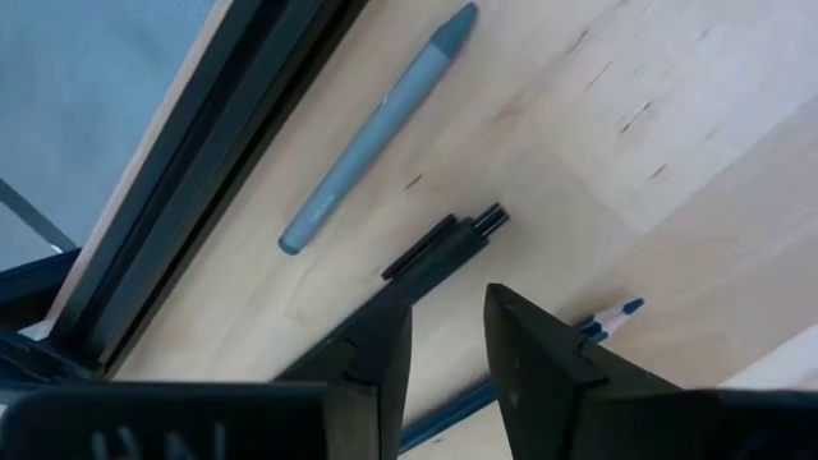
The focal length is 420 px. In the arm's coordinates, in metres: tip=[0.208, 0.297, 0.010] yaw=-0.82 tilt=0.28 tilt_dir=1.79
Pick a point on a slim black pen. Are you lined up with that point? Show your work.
Slim black pen: pixel (446, 243)
Where the gripper would land: (459, 285)
Offset right in the picture ≈ -0.003 m
Offset up in the picture ≈ 0.014 m
Picture right, in the arm's axes = (cos(yaw), sin(yaw)) = (cos(-0.82), sin(-0.82)) = (0.682, -0.731)
Picture up, in the arm's axes = (-sin(yaw), cos(yaw)) = (0.731, 0.682)
Move = offset right · picture right + offset up · picture up = -0.003 · (0.682, -0.731) + 0.014 · (0.731, 0.682) = (0.008, 0.012) m
Goal = tip + move = (0.208, 0.297) + (0.008, 0.012) = (0.216, 0.309) m
Distance to move = √(0.008² + 0.012²) = 0.014 m
Lined up (within 0.02 m)? 0.014 < 0.02, so yes
